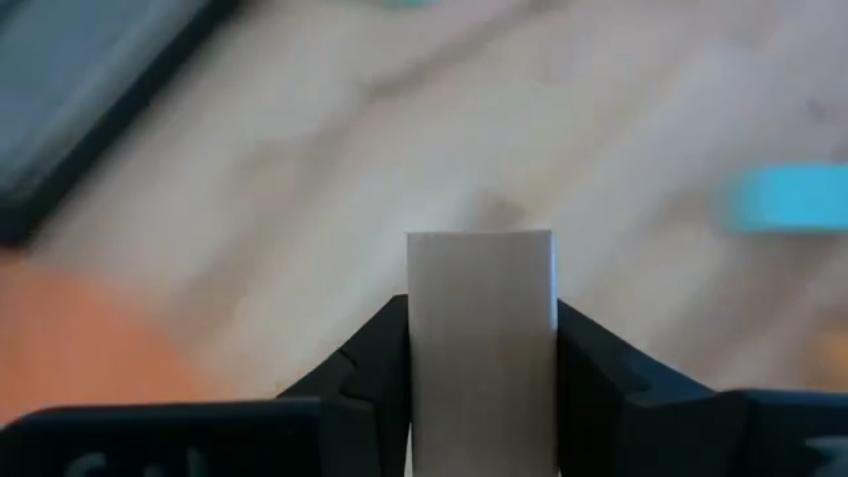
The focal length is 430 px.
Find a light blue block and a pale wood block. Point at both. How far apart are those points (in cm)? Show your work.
Light blue block: at (790, 198), depth ≈ 23.2 cm
Pale wood block: at (481, 273), depth ≈ 8.3 cm
Difference across the image ≈ 19.0 cm
Depth difference = 23.2 - 8.3 = 14.9 cm
Total distance = √(difference across the image² + depth difference²) = √(19.0² + 14.9²) = 24.1 cm
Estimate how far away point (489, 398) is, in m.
0.082
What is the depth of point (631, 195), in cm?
24.4
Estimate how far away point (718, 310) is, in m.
0.232
